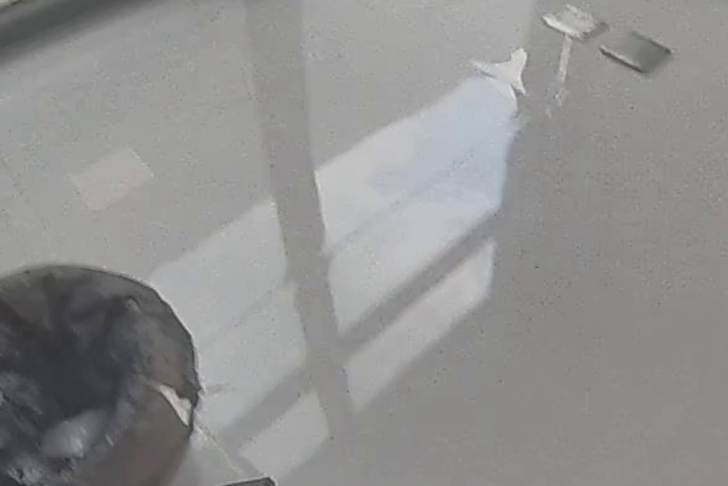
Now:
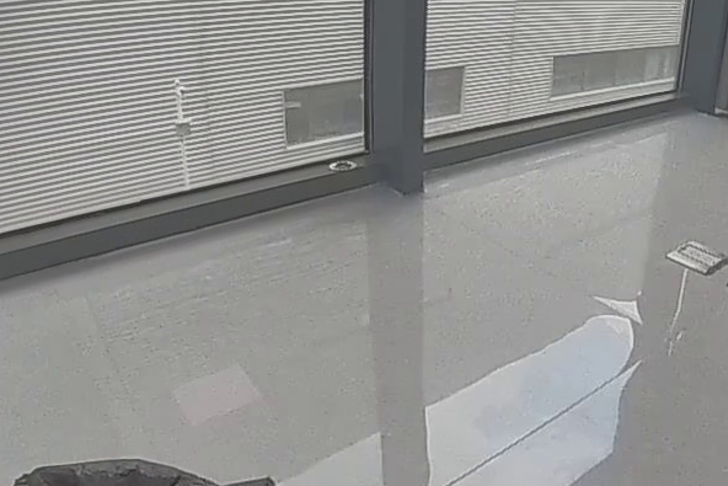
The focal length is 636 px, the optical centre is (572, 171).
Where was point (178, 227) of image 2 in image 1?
[53, 14]
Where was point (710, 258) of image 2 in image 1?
[587, 24]
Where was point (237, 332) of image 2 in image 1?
[126, 116]
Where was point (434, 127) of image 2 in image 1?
out of view
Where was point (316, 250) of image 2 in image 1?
[196, 23]
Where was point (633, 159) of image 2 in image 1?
out of view
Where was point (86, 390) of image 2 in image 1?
out of view
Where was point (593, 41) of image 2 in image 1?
out of view
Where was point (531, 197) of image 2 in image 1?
out of view
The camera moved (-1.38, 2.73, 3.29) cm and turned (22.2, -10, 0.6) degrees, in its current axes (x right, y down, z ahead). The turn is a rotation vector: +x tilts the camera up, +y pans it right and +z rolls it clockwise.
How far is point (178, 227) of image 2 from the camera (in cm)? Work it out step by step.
In image 1: (53, 14)
Lens distortion: too large to triangulate
Estimated depth ≈ 124.8 cm
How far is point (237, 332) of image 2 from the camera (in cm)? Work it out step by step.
In image 1: (126, 116)
Lens distortion: too large to triangulate
Estimated depth ≈ 99.6 cm
